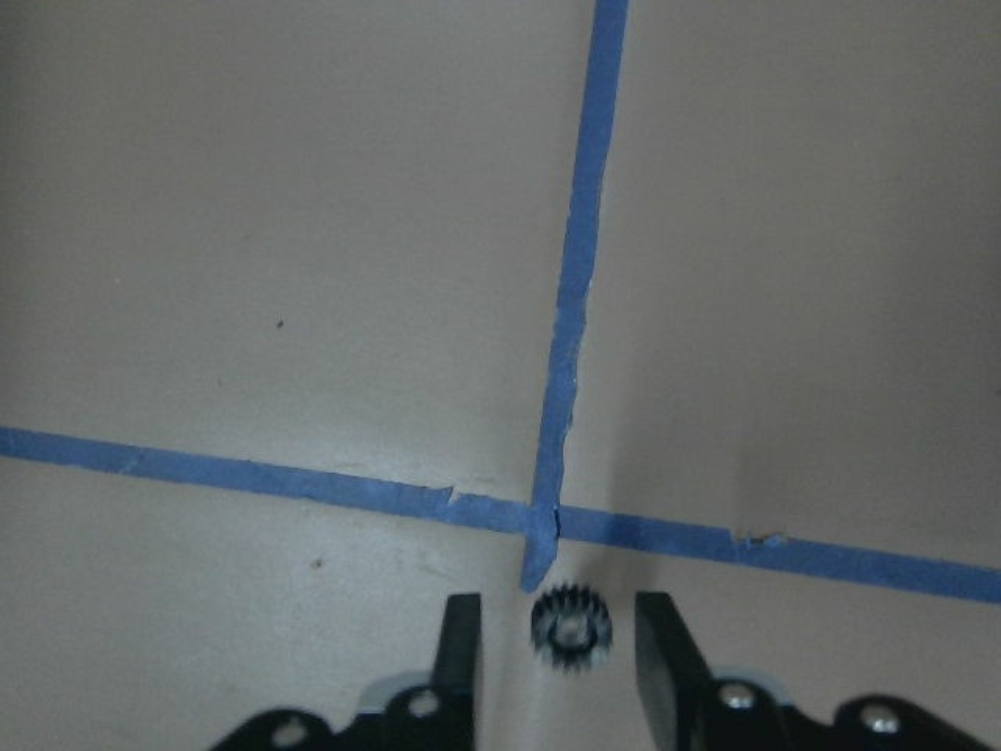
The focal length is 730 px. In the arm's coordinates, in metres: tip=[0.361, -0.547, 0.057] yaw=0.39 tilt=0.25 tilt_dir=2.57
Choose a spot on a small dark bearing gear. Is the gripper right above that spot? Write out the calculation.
Small dark bearing gear: pixel (571, 625)
Going straight down, the gripper lands at: (572, 588)
Error right in the picture: about -0.001 m
Error up in the picture: about -0.010 m
Picture right, in the arm's axes = (cos(yaw), sin(yaw)) = (cos(0.39), sin(0.39)) = (0.925, 0.380)
Picture up, in the arm's axes = (-sin(yaw), cos(yaw)) = (-0.380, 0.925)
Move = error right * picture right + error up * picture up = -0.001 * (0.925, 0.380) + (-0.010) * (-0.380, 0.925) = (0.003, -0.010) m
Goal = tip + move = (0.361, -0.547) + (0.003, -0.010) = (0.364, -0.557) m
Length of the move = sqrt(0.003^2 + (-0.010)^2) = 0.010 m
Lined up (within 0.02 m)? 0.010 < 0.02, so yes
